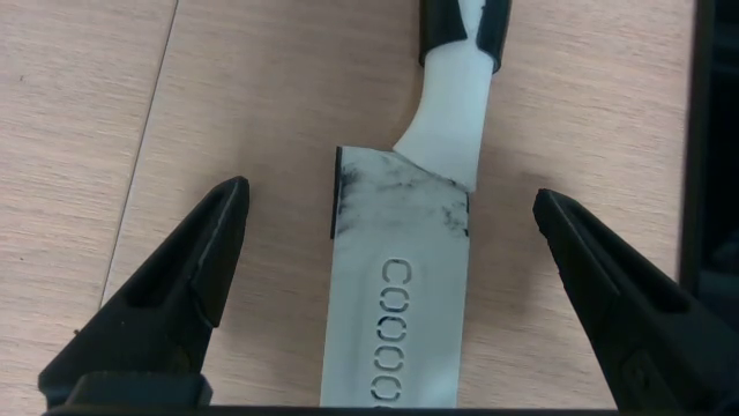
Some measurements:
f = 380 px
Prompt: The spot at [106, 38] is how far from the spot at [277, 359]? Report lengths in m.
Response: 0.135 meters

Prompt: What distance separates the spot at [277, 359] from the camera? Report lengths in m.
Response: 0.126 meters

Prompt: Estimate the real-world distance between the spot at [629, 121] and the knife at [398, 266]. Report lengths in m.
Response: 0.113 meters

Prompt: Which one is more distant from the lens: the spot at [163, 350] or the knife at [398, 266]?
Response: the knife at [398, 266]

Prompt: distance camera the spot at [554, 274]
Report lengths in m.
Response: 0.137 meters

